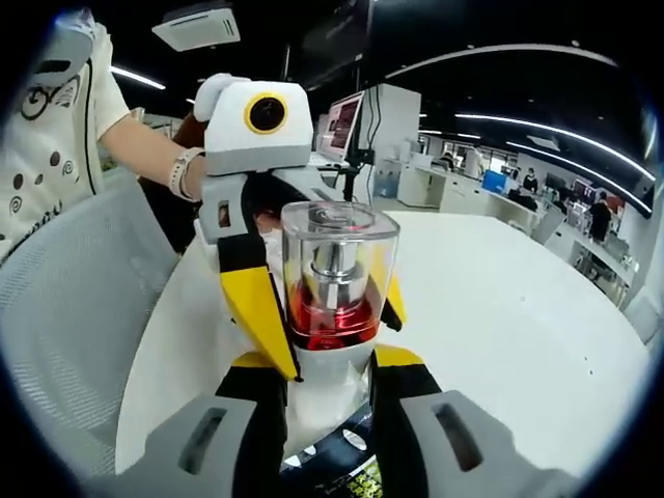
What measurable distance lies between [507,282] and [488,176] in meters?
2.484

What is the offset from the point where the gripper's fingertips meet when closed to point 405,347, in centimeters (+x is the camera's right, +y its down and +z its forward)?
(7.2, 5.2, 8.6)

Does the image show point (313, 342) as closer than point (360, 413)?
Yes

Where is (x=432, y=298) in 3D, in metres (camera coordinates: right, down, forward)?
(0.152, 0.072, 0.292)

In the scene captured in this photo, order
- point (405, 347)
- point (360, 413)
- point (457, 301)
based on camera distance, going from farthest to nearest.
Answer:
1. point (457, 301)
2. point (405, 347)
3. point (360, 413)

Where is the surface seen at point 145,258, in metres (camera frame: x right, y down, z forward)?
(-0.295, 0.015, 0.261)

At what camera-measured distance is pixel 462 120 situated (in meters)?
4.030

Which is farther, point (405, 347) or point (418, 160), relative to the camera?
point (418, 160)

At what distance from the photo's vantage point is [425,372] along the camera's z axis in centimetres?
7.3

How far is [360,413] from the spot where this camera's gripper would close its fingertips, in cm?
8.2

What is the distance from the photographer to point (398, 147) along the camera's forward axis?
12.520 feet

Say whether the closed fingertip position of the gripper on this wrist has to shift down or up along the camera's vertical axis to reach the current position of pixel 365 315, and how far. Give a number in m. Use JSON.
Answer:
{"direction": "up", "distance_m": 0.031}

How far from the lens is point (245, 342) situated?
0.669 feet

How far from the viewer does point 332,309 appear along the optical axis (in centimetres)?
7.3

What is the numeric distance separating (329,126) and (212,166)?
81.1 cm

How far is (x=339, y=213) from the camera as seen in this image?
0.080m

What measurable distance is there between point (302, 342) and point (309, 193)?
97mm

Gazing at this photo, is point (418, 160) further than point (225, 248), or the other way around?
point (418, 160)

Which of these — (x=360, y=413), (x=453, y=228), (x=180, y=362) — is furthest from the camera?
(x=453, y=228)

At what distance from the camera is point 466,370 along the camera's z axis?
176 mm

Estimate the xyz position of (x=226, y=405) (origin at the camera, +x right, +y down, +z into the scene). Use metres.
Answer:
(-0.033, 0.050, 0.052)

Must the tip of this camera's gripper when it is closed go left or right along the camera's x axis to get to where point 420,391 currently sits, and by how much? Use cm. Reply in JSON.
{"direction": "right", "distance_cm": 2.2}

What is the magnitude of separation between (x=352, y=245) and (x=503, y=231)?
871mm

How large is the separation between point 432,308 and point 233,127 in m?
0.303

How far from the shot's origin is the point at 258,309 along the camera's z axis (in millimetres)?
80

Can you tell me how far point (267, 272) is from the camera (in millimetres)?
89
